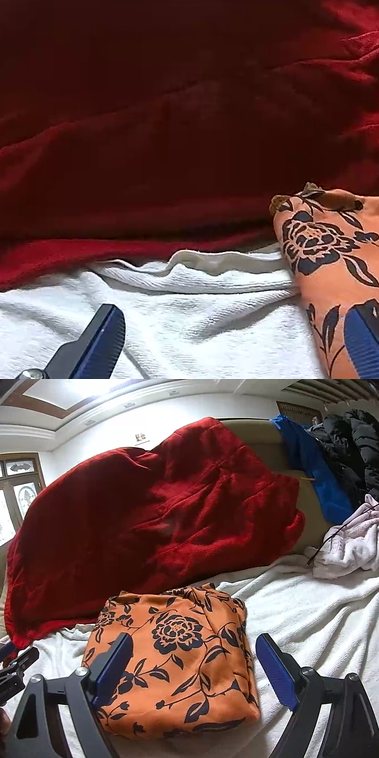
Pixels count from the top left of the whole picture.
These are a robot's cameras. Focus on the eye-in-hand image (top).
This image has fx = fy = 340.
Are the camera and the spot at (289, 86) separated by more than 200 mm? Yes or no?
Yes
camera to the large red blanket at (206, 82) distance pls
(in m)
It's roughly 0.436 m from the lens.
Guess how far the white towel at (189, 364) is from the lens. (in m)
The white towel at (189, 364) sits about 0.268 m away.
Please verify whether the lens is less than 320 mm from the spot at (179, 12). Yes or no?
No
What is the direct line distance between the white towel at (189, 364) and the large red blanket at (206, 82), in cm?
Best guess: 33.8 cm.
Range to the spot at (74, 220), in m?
0.411 m.
